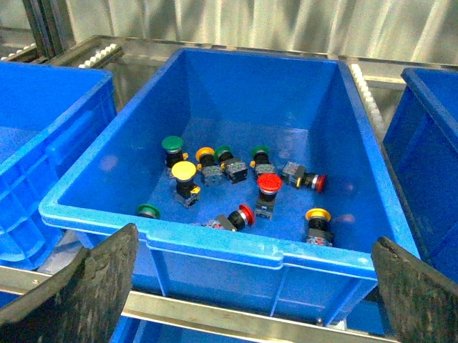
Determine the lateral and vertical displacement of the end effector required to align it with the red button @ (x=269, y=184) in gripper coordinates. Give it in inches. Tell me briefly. It's 2.2in to the right and 6.6in down.
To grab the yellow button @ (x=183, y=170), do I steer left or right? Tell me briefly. The yellow button @ (x=183, y=170)? left.
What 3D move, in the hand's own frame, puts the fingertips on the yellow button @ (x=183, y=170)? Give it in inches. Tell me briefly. It's 3.2in to the left, 6.1in down and 12.9in forward.
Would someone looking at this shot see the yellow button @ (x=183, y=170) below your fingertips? No.
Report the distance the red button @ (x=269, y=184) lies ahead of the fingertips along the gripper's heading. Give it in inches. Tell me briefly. It's 12.1in.
